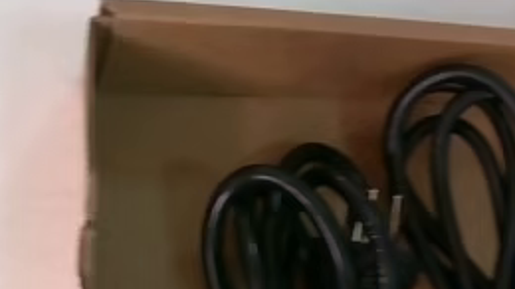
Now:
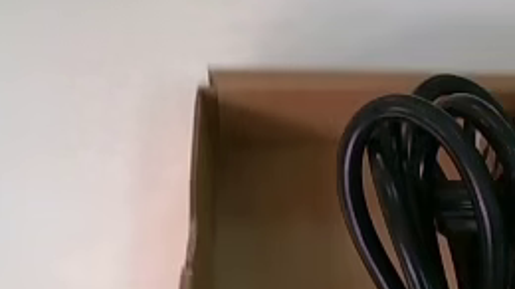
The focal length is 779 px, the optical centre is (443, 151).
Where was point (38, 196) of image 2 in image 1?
out of view
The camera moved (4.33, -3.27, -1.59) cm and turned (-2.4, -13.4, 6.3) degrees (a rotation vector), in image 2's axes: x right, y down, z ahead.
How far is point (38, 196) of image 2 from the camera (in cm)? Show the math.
In image 1: out of view, so can't triangulate
Depth by eye ≈ 26.7 cm
